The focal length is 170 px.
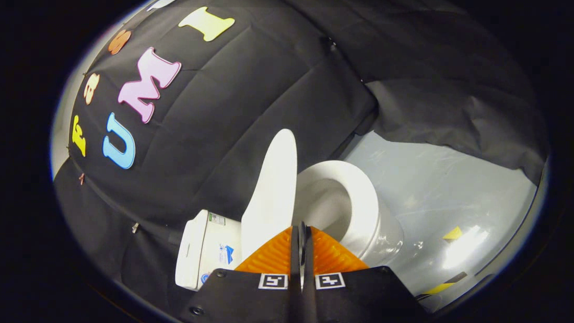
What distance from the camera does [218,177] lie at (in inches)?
36.09

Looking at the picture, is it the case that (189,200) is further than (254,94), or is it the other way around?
(189,200)

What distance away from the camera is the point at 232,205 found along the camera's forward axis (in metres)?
1.045

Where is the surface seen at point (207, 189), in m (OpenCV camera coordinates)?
(-0.491, 0.197, 0.934)

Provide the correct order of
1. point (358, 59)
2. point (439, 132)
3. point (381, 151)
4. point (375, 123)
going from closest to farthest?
point (439, 132), point (358, 59), point (381, 151), point (375, 123)

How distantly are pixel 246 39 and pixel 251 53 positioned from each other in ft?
0.320

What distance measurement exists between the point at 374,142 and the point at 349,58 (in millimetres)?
622

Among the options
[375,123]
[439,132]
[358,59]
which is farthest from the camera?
[375,123]

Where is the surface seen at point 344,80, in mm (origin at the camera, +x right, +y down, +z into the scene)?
(325, -535, 823)

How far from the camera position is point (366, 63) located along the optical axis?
24.85 inches

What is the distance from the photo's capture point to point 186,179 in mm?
861

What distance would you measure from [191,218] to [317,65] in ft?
4.536

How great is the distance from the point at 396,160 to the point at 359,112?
438 millimetres

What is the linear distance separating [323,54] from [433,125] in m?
0.727

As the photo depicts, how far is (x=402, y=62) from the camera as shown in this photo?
469 mm

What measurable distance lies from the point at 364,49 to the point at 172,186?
1347mm

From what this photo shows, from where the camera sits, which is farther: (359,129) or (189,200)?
(359,129)

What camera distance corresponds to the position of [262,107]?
2.594 ft

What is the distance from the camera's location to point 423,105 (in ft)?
1.924

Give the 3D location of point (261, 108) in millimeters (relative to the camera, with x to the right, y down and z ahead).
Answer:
(-131, -300, 792)

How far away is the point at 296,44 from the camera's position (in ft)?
2.122

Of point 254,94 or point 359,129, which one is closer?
point 254,94

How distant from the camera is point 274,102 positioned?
79.4 centimetres
